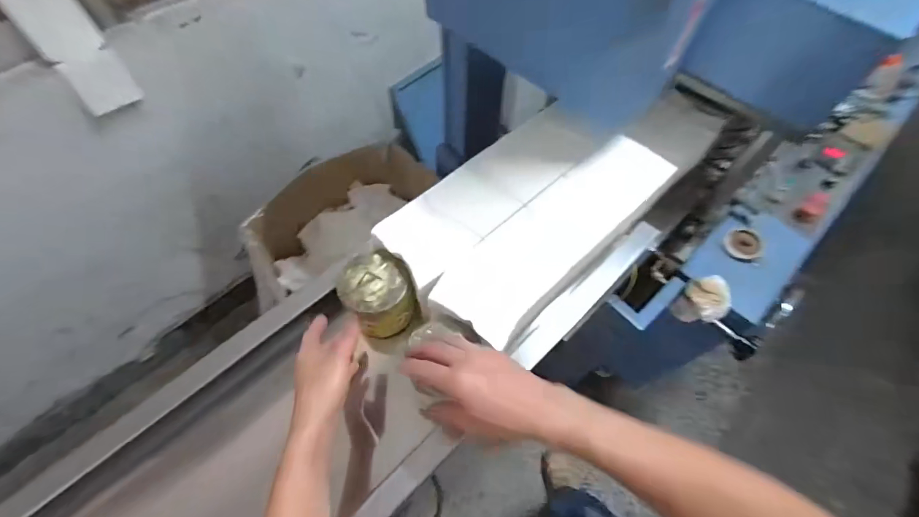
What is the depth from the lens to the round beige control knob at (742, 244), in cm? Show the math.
Edges: (722, 244), (762, 244)
True span parallel to the image plane: about 8.5 cm
Apparent span = 762 - 722 = 40 px
Focal length: about 400 px
Distance from the camera = focal length * true span / apparent span = 400 * 8.5 / 40 = 85.0 cm
